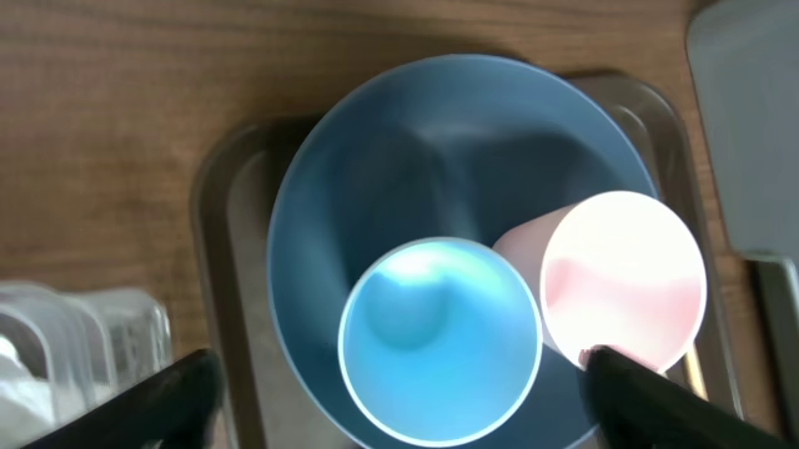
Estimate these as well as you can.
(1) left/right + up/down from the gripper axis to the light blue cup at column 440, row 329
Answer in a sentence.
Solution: To center the light blue cup at column 440, row 329 on the tool axis, the gripper moves 2.2 centimetres to the right and 8.0 centimetres down.
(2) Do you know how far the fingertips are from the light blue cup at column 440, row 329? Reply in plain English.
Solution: About 13.5 centimetres from the light blue cup at column 440, row 329.
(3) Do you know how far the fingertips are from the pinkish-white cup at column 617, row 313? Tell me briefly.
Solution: About 14.0 centimetres from the pinkish-white cup at column 617, row 313.
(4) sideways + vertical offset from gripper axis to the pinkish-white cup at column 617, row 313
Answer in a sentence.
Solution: Aligning the claw with the pinkish-white cup at column 617, row 313 in gripper coordinates takes 10.2 centimetres to the right and 4.9 centimetres down.
